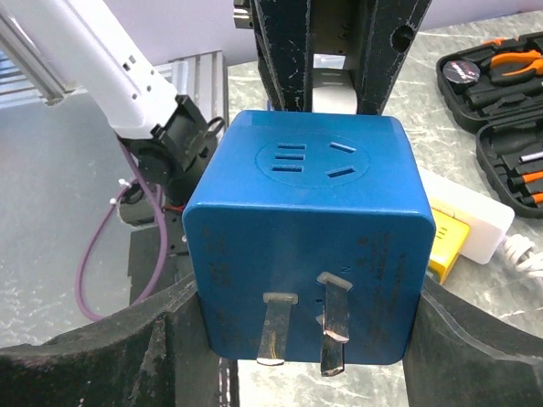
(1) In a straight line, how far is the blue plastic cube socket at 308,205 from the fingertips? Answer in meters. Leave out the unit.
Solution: 0.062
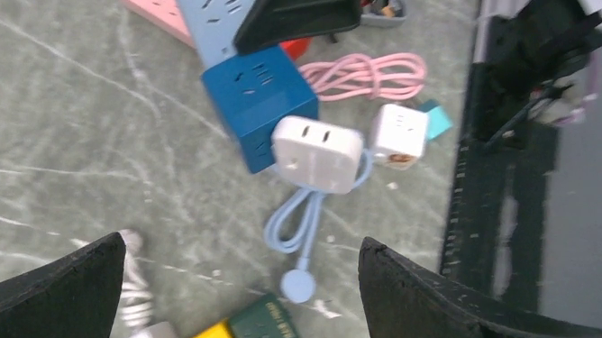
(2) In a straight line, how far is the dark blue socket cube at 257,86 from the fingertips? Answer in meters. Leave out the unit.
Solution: 0.134
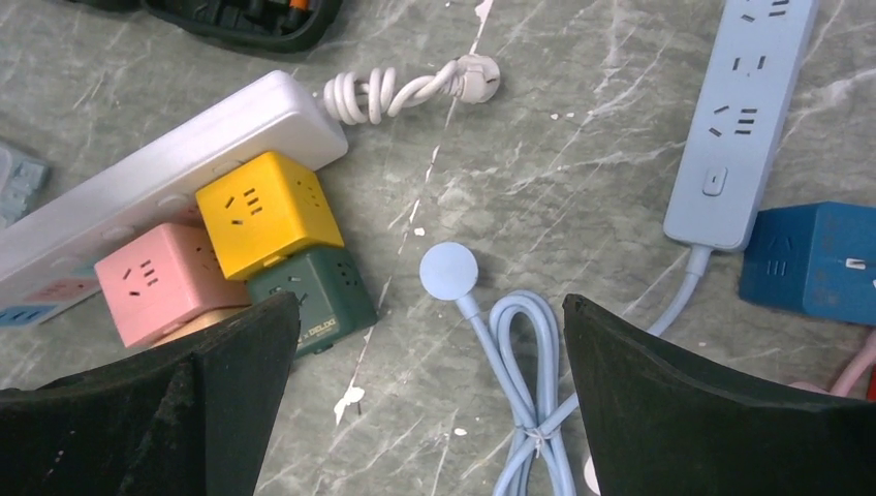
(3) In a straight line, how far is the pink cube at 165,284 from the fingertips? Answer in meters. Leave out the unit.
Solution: 0.206
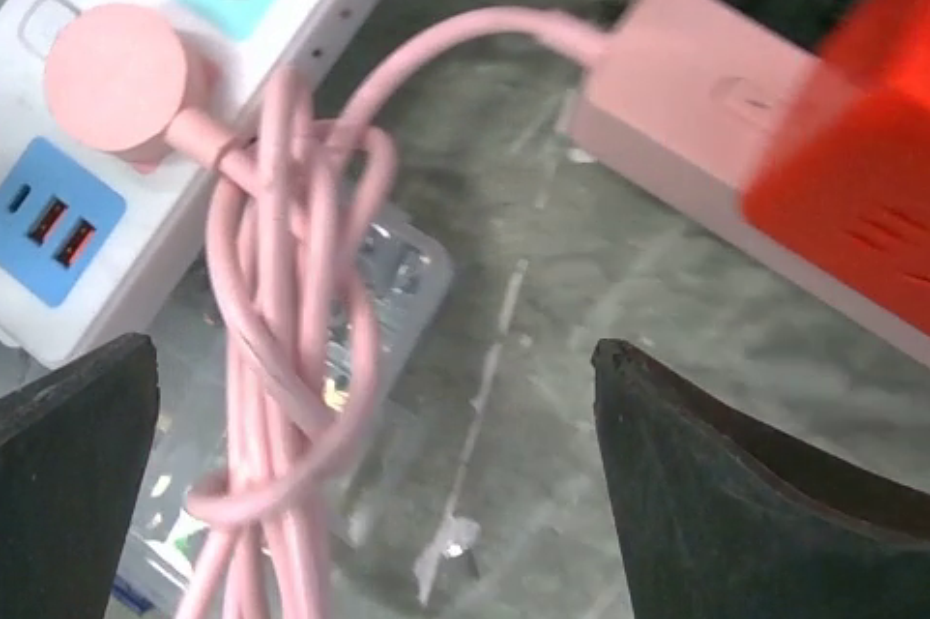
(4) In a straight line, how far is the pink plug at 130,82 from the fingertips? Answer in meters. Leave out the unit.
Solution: 0.099
